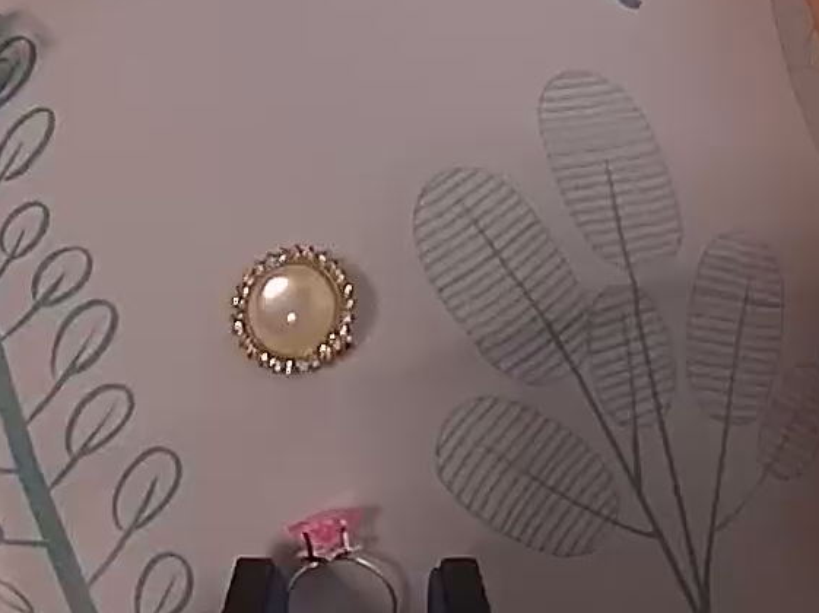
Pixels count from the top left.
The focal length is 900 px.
Distance, the pearl brooch at [292, 310] to the pink stone at [336, 599], in inches? Roughly is fine. 2
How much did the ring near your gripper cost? Can't tell from the photo.
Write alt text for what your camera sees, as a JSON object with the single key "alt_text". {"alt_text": "A round pearl-like ornament with a sparkly gold rim and a ring with a pink stone near dark gripper tips, on a pale surface with printed leaves."}
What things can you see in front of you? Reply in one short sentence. I see a round pearl-like ornament, a ring with a pink stone and my dark gripper tips, over a leaf-patterned surface.
